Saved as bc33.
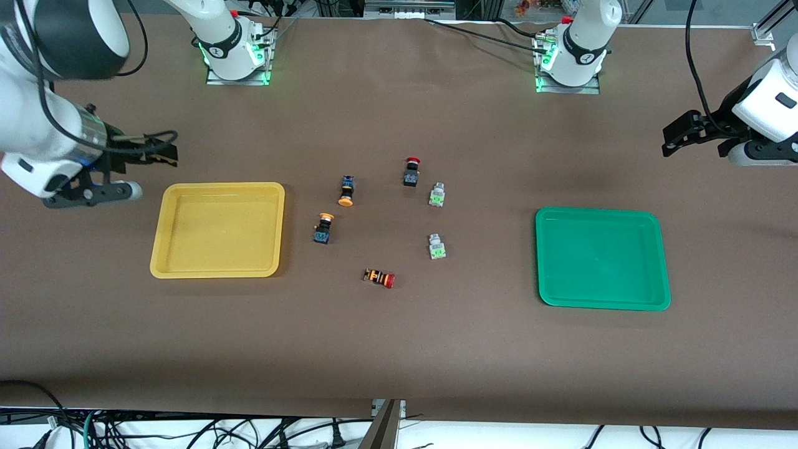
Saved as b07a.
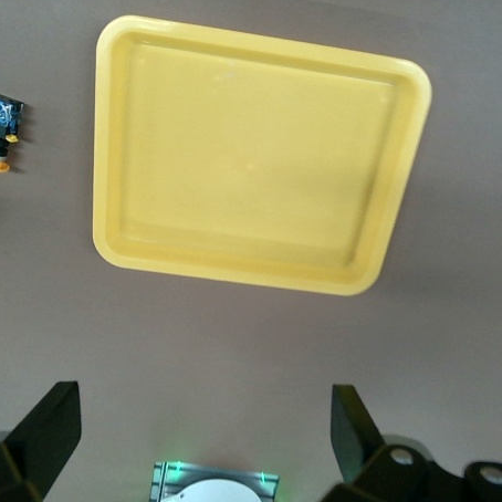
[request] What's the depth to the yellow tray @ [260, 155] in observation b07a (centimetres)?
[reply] 47.6 centimetres.
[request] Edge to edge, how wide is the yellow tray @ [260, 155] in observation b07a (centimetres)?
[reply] 33.4 centimetres.
